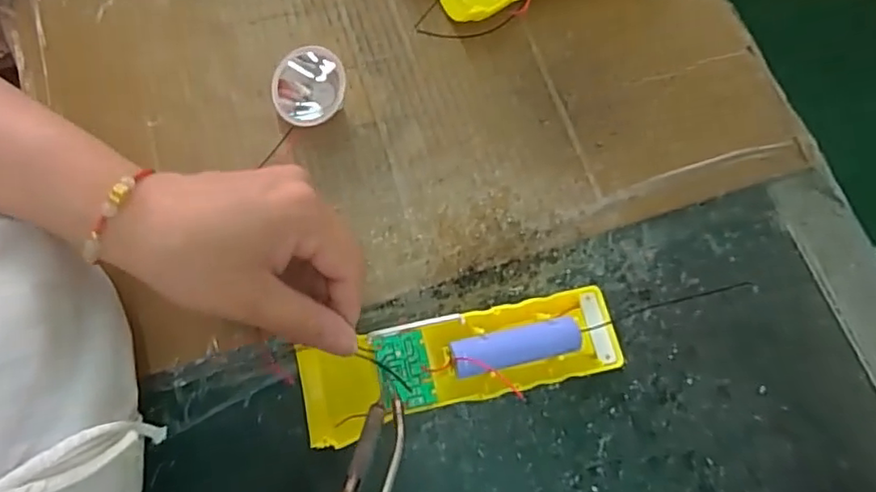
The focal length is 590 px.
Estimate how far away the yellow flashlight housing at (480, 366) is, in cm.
28.8
